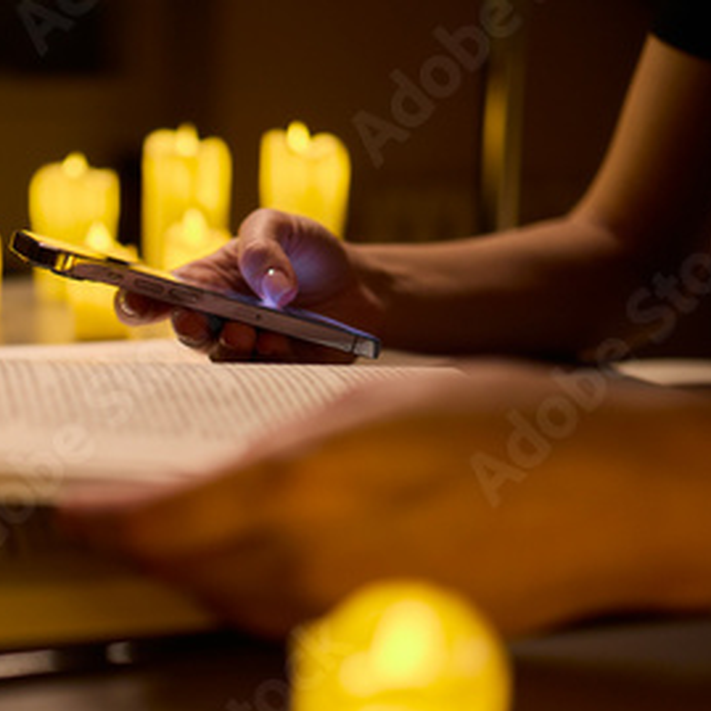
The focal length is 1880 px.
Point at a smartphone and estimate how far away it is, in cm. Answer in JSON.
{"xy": [191, 294], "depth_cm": 70.8}
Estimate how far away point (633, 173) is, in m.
0.91
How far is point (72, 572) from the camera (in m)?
0.53
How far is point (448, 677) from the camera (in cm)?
41.6
